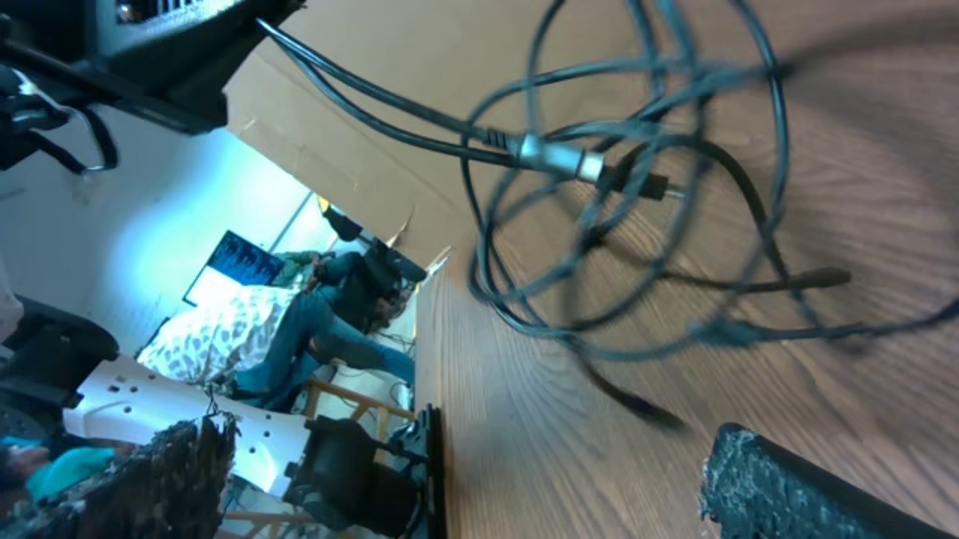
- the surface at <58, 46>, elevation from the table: 0.409 m
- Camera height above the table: 0.303 m
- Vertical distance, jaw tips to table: 0.252 m
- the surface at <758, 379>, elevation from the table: 0.000 m
